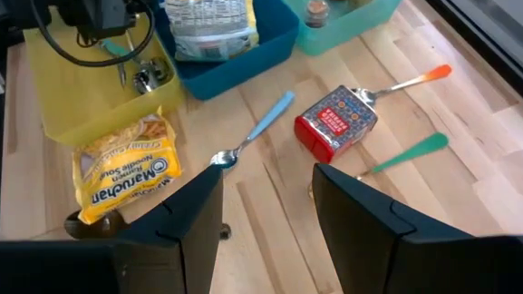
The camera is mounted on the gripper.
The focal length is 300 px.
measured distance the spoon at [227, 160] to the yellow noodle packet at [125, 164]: 127 mm
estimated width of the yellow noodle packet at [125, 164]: 135 mm
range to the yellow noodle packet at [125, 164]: 363 mm
